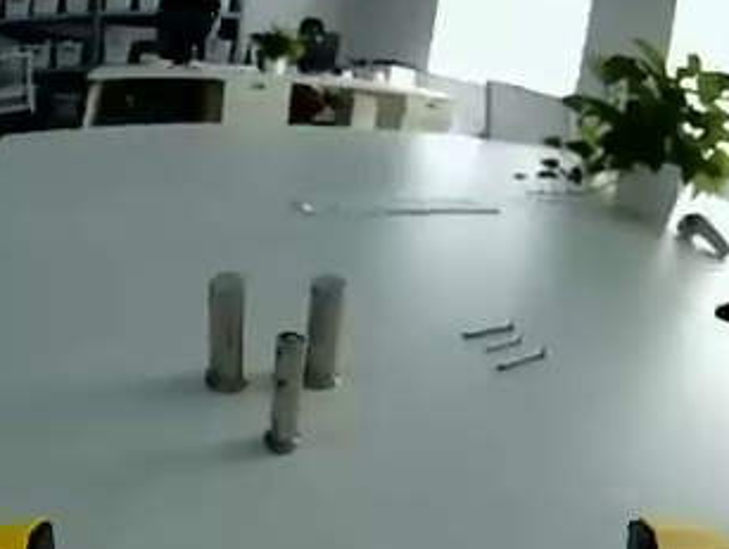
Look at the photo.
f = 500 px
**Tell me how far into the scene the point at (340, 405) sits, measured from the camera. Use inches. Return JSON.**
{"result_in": 10.9}

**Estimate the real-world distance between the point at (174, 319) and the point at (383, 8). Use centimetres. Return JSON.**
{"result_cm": 537.2}

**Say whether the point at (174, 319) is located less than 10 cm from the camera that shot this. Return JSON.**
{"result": false}

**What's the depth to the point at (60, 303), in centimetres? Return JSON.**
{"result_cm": 31.9}

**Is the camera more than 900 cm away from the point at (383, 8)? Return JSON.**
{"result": false}

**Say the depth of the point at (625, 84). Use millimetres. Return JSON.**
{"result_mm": 859}

